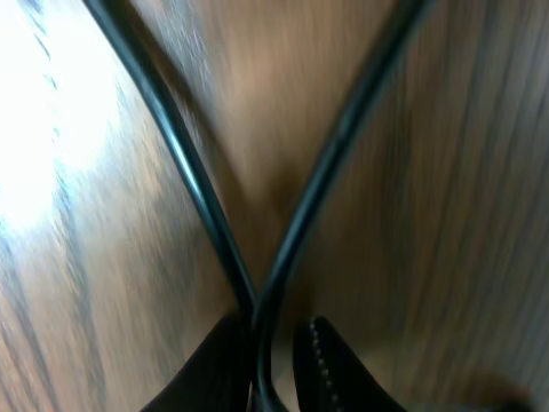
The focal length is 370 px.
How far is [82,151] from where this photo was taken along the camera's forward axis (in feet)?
0.229

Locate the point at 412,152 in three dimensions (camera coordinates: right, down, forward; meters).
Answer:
(0.031, -0.012, 0.084)

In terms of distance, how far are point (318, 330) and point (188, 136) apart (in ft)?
0.167

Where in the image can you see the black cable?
(181, 149)

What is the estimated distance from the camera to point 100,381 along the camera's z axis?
9.2cm

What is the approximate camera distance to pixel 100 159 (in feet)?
0.233

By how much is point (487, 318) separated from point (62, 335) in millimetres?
117

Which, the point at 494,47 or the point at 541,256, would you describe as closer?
the point at 494,47

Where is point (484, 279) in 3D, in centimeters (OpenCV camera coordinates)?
(6.0, 2.1, 10.5)

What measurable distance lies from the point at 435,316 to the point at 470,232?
0.027m

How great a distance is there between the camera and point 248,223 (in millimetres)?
82

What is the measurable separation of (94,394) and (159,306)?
0.103ft

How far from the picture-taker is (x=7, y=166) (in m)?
0.068

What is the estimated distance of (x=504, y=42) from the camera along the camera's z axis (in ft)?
0.257

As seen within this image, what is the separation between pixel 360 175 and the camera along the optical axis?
0.084 metres

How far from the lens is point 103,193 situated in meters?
0.074

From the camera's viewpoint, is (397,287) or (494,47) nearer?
(494,47)

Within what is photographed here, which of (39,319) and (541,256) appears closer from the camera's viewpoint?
(39,319)
